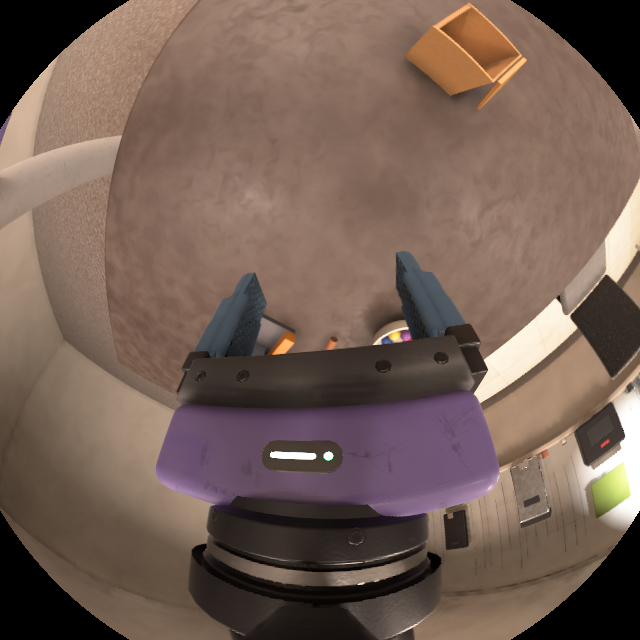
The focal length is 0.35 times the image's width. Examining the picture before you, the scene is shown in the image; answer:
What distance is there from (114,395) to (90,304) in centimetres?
163.6

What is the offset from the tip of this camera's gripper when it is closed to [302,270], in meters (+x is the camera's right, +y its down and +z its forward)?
(-0.032, -0.050, 0.197)

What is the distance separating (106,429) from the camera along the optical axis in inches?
70.54

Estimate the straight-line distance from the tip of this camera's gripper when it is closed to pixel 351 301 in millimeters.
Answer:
239

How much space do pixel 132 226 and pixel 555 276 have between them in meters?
0.883

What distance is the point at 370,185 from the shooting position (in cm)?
25.6

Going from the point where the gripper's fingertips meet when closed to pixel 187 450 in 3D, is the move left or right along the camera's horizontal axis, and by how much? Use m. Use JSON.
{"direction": "left", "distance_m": 0.042}

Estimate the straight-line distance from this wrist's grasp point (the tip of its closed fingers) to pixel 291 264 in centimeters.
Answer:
20.5

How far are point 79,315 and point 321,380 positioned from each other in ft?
10.090

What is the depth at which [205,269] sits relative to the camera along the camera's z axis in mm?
348

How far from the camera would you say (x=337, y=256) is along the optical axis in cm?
32.9

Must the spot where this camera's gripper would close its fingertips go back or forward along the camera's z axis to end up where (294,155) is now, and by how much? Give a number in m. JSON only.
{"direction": "forward", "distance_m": 0.082}

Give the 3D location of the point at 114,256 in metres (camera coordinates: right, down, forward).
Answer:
(-0.433, -0.134, 0.319)

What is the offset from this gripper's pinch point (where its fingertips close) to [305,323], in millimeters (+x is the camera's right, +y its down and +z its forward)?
(-32, 35, 271)

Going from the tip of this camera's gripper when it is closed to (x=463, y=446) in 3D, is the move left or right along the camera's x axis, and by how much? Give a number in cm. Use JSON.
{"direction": "right", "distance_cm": 2.8}

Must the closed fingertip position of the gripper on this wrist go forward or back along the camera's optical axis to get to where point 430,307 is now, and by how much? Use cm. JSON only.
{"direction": "back", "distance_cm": 6.1}

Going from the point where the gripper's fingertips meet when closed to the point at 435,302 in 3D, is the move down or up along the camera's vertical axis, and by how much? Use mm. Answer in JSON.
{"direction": "down", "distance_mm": 21}

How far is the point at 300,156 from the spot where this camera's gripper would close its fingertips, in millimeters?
201

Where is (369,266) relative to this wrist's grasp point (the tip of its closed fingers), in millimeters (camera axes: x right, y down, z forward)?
(73, -55, 187)

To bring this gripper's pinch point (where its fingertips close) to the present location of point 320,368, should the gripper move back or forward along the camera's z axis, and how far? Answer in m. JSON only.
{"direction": "back", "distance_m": 0.086}
